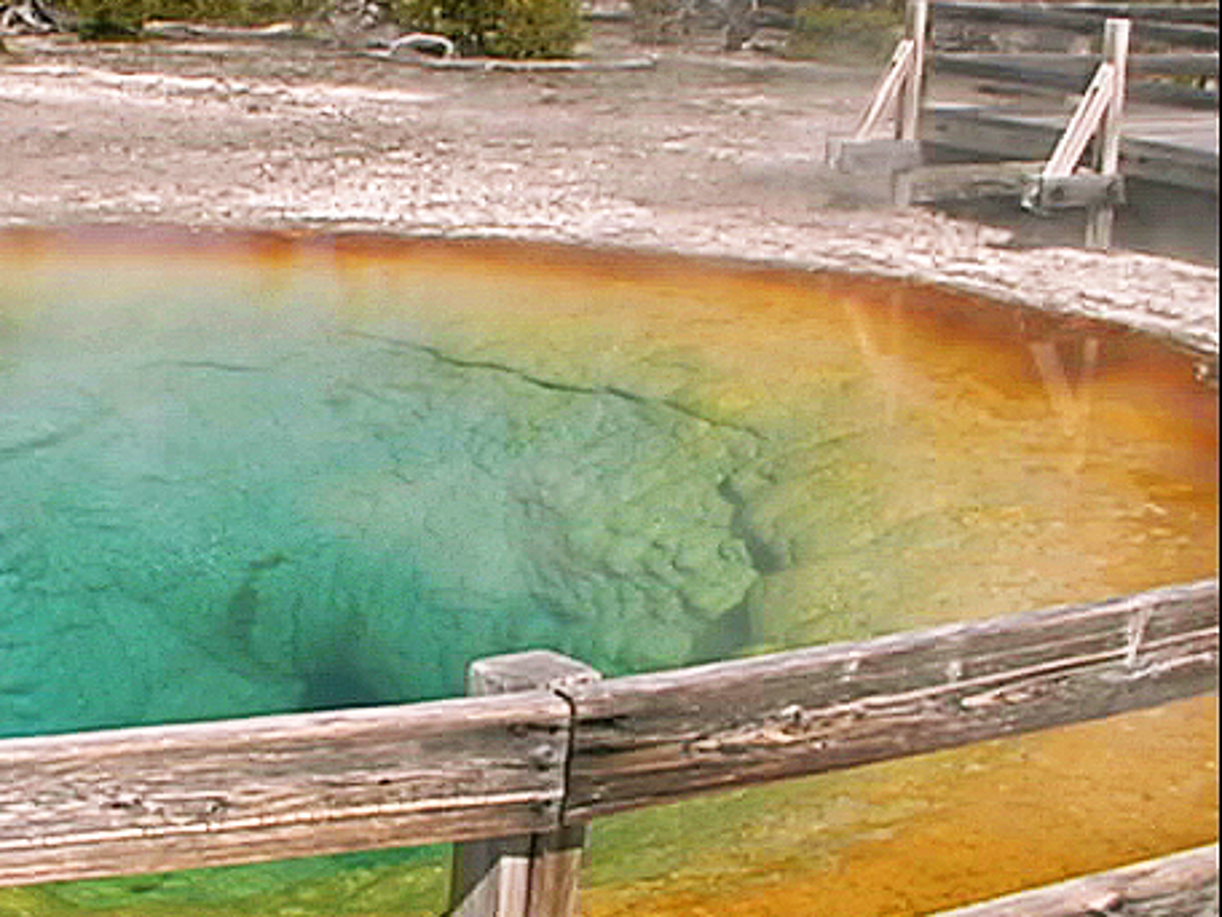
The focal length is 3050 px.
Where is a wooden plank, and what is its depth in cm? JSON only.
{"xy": [883, 698], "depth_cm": 312.3}
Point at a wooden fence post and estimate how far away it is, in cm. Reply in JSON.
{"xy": [497, 904], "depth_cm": 330.1}
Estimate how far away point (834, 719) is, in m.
3.145
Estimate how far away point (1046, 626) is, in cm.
304.5
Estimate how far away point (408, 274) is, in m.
4.057
